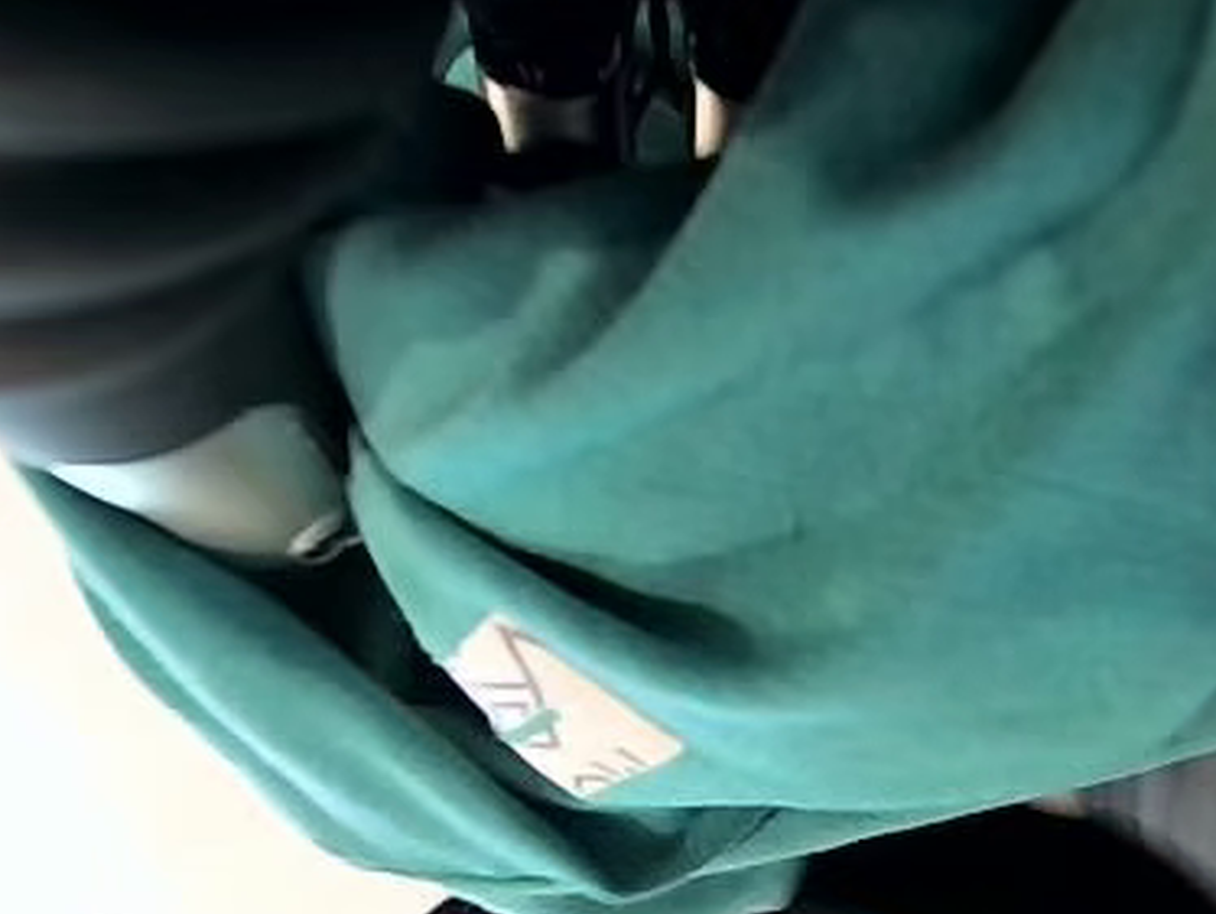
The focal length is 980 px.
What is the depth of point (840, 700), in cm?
7.5
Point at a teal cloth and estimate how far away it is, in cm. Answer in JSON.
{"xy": [921, 453], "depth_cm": 6.7}
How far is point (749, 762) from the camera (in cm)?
8.1
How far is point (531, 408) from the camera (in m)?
0.069
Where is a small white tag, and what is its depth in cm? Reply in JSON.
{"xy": [541, 704], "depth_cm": 8.2}
